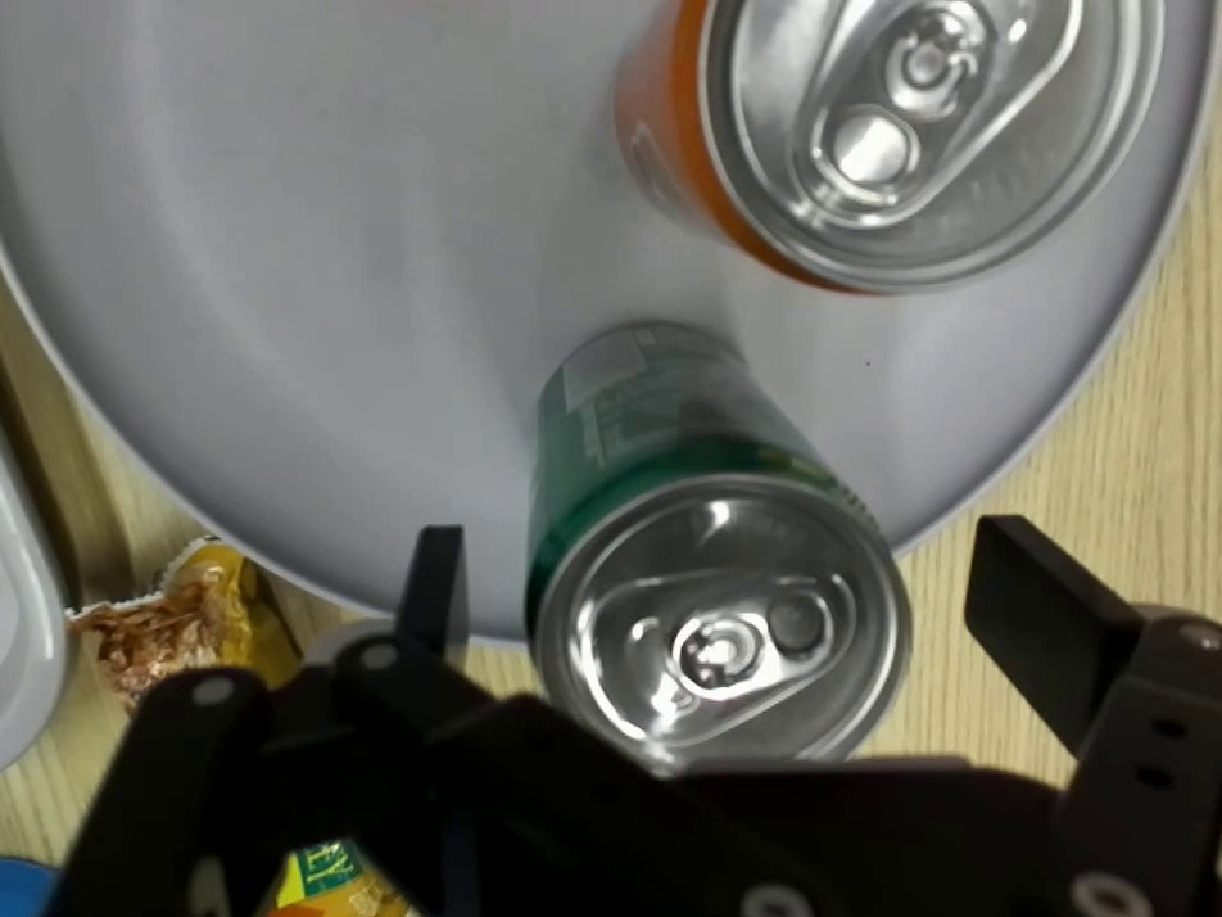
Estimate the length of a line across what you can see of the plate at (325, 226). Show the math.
Physical size ≈ 24.8 cm
Edges: (32, 319), (1122, 319)
Size in pixels = 1122 - 32 = 1090 px
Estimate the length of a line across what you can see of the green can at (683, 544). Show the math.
Physical size ≈ 5.0 cm
Edges: (531, 555), (878, 531)
Size in pixels = √((878 - 531)² + (555 - 531)²) = 348 px
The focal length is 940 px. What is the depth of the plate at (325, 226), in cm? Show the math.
Depth = focal length × physical size / size in pixels = 940 × 24.8 / 1090 = 21.4 cm
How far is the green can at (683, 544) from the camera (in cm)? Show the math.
Depth = focal length × physical size / size in pixels = 940 × 5.0 / 348 = 13.5 cm
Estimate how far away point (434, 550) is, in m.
0.145
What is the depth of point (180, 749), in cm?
9.5
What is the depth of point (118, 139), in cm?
21.4
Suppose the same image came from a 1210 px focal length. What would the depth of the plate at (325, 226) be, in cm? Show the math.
Depth = focal length × physical size / size in pixels = 1210 × 24.8 / 1090 = 27.5 cm
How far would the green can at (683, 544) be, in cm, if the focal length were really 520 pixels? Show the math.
Depth = focal length × physical size / size in pixels = 520 × 5.0 / 348 = 7.5 cm
